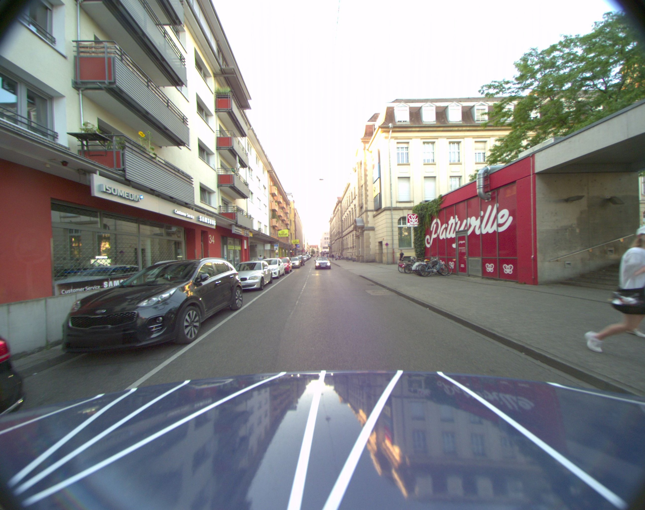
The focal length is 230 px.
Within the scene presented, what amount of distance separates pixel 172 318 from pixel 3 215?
5367mm

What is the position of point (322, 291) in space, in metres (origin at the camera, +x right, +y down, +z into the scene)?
(-0.07, 1.56, 10.24)

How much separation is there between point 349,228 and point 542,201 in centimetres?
4679

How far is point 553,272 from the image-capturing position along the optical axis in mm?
8438

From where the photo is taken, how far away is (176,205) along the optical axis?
33.2ft

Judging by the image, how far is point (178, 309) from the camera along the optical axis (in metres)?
4.08

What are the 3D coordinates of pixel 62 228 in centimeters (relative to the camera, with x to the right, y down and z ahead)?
(-759, -82, 658)

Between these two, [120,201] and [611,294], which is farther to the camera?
[120,201]

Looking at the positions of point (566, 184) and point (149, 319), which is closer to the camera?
point (149, 319)

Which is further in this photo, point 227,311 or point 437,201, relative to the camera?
point 437,201

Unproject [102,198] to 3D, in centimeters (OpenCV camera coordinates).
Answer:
(-631, -168, 645)

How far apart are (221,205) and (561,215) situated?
20024 mm

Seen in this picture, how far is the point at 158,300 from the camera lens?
4.00 metres

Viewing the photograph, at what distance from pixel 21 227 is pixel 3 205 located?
1.81ft

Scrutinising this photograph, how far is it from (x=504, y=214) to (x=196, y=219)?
47.5 feet

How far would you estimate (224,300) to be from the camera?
6.04 meters

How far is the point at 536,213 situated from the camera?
8408mm

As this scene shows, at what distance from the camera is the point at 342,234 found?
6784 cm

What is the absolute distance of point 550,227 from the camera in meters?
8.42

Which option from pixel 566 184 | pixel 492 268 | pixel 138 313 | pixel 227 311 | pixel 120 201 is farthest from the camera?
pixel 492 268

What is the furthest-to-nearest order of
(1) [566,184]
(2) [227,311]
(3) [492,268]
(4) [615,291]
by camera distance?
(3) [492,268], (1) [566,184], (2) [227,311], (4) [615,291]

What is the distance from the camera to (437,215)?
15.3m

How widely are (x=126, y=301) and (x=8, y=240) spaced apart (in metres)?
4.30
